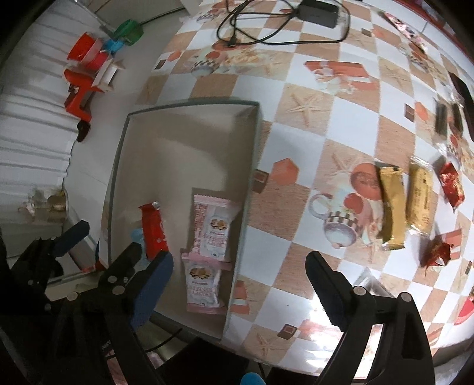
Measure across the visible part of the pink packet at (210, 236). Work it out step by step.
Real span ≈ 7.0 cm
Edges: (207, 257), (217, 198)
Span in the image = √((217 - 207)² + (257 - 198)²) = 60 px
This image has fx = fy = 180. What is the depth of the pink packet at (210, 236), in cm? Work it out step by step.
Distance = focal length · real span / span in the image = 180 · 7.0 / 60 = 21.0 cm
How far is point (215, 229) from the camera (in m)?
0.201
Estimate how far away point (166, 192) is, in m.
0.242
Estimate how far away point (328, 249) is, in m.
0.190
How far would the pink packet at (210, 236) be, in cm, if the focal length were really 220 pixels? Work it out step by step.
Distance = focal length · real span / span in the image = 220 · 7.0 / 60 = 25.7 cm
